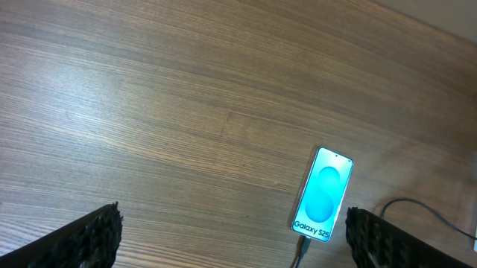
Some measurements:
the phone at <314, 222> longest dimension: 14 centimetres
